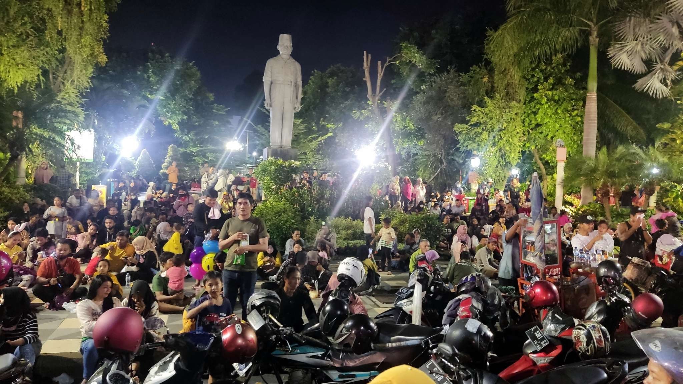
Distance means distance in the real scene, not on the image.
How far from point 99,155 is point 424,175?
1759cm

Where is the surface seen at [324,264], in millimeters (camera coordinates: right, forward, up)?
(-315, 9602, -1362)

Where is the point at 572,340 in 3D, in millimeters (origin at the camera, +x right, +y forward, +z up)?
(1811, 4035, -1164)

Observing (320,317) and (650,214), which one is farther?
(650,214)

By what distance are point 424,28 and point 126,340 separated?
92.6 ft

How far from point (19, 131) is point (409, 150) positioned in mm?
20817

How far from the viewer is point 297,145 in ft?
156

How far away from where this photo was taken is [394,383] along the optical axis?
1693mm

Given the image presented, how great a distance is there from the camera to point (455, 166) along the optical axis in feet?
95.9

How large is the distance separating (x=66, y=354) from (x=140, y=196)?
1373 centimetres

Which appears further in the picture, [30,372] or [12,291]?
[12,291]

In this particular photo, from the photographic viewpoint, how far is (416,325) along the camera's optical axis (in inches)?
191

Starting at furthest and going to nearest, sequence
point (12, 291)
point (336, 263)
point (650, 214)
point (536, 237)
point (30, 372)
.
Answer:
point (650, 214), point (336, 263), point (536, 237), point (12, 291), point (30, 372)

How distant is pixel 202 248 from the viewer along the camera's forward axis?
9.29 metres

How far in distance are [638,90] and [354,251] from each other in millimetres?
12770

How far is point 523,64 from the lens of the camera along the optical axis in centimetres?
1828

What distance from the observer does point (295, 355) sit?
14.3ft

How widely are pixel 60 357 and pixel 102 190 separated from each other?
36.3ft

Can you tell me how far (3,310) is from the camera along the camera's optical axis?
4.56 metres

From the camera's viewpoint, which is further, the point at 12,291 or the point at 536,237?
the point at 536,237

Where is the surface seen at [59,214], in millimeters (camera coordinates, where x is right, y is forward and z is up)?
(-6335, 11531, -505)

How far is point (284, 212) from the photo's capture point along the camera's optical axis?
11.9 metres

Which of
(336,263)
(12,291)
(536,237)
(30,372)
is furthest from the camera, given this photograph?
(336,263)
